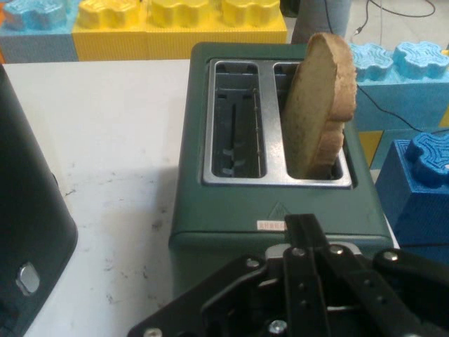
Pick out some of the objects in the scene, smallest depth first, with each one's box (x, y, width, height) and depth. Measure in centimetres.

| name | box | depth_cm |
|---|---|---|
| green toaster | [170, 43, 223, 252] | 25.5 |
| bread slice | [281, 33, 75, 146] | 28.1 |
| blue toy block | [376, 133, 73, 117] | 83.2 |
| blue toy block | [0, 0, 81, 63] | 86.9 |
| yellow toy block | [72, 0, 76, 61] | 87.4 |
| yellow toy block | [146, 0, 141, 59] | 89.0 |
| blue toy block | [351, 41, 98, 90] | 106.4 |
| blue toy block | [370, 128, 69, 42] | 118.1 |
| yellow toy block | [359, 131, 24, 36] | 118.7 |

